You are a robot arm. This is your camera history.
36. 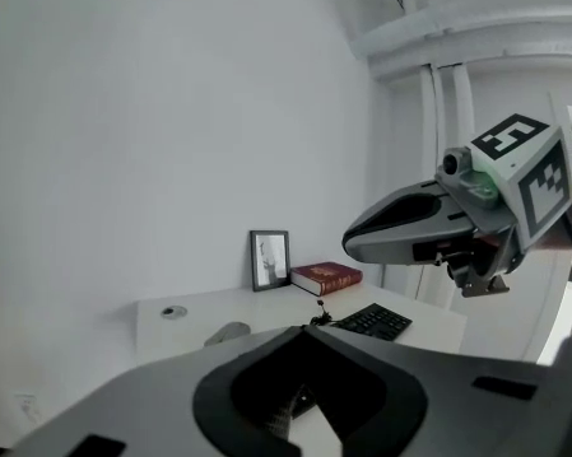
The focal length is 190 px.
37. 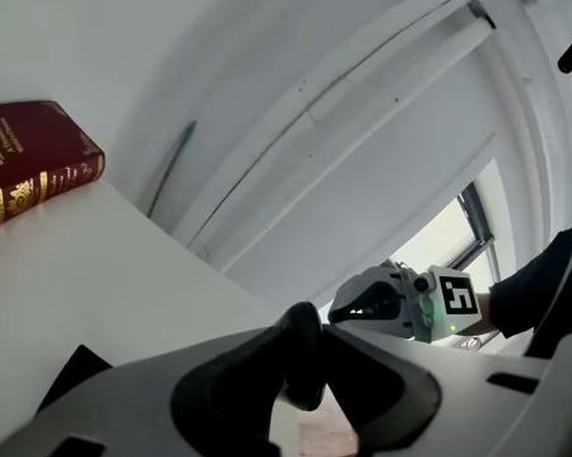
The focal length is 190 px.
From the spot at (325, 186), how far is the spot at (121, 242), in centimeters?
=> 77.1 centimetres
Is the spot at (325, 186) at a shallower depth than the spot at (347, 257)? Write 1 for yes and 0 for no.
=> 1
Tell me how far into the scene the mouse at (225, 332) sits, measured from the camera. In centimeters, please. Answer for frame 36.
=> 37.2 centimetres
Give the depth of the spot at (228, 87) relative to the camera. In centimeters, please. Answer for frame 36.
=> 52.8 centimetres
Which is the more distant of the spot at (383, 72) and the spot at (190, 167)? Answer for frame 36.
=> the spot at (383, 72)
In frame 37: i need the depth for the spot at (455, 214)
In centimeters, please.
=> 120.0 centimetres
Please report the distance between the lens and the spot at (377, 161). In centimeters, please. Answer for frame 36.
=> 107.4 centimetres
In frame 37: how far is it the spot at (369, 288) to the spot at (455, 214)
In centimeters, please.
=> 159.8 centimetres
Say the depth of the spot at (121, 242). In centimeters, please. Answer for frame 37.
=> 21.3 centimetres
